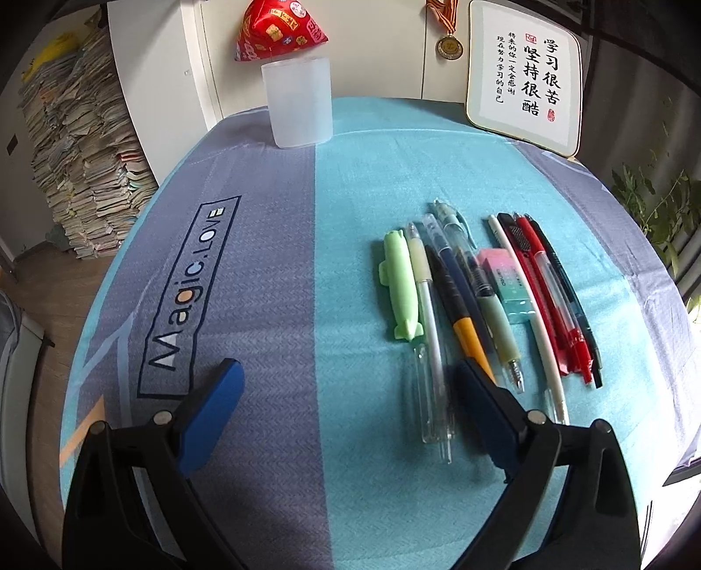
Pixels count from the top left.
I'd like the distance from the camera to the white pen at pixel (535, 325). (in inches) Roughly is fine.
Approx. 5 inches.

I'd like the distance from the camera to the black-and-orange pen at pixel (460, 316). (in inches) Roughly is fine.
Approx. 5 inches.

I'd like the distance from the camera to the frosted plastic cup at pixel (298, 103). (in inches) Roughly is fine.
Approx. 8 inches.

I'd like the distance from the camera to the pale-green-grip pen at pixel (493, 316). (in inches) Roughly is fine.
Approx. 5 inches.

I'd like the distance from the camera to the surface at (557, 150). (in inches) Roughly is fine.
Approx. 11 inches.

I'd like the distance from the camera to the pink-and-mint eraser at pixel (508, 281). (in inches) Roughly is fine.
Approx. 5 inches.

Not the pixel distance, the real one: how far is the white pen at pixel (535, 325) from the black-and-orange pen at pixel (460, 316) in inches? Roughly is fine.
Approx. 2 inches.

